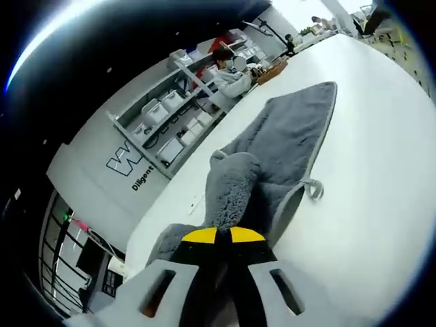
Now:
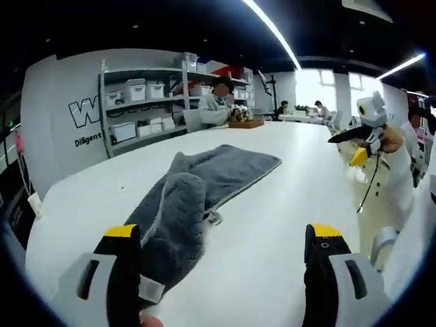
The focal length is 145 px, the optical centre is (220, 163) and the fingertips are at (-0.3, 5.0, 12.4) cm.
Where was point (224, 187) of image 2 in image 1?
[302, 142]
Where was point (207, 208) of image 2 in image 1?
[297, 180]
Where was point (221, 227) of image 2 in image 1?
[328, 197]
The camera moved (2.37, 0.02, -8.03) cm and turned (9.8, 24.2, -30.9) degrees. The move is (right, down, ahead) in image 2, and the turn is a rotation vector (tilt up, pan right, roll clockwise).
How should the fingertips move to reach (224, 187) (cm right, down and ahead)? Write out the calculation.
Match in image 1: (302, 142)
Lens distortion: too large to triangulate
Depth by eye ≈ 34.7 cm
Right of the camera = (x - centre x) * depth / focal length = (224 - 220) * 34.7 / 145 = 1.0 cm
Down from the camera = (y - centre y) * depth / focal length = (187 - 163) * 34.7 / 145 = 5.7 cm
From the fingertips = (right, down, depth) - fingertips = (1.0, 5.7, 34.7) - (-0.3, 5.0, 12.4) = (1.3, 0.7, 22.3) cm
Would closing now pinch that exact spot? no
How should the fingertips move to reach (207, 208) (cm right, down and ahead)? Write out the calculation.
Match in image 1: (297, 180)
Lens distortion: too large to triangulate
Depth by eye ≈ 28.0 cm
Right of the camera ≈ -2.7 cm
Down from the camera ≈ 8.9 cm
From the fingertips = (right, down, depth) - fingertips = (-2.7, 8.9, 28.0) - (-0.3, 5.0, 12.4) = (-2.4, 3.9, 15.6) cm
Would closing now pinch that exact spot? no
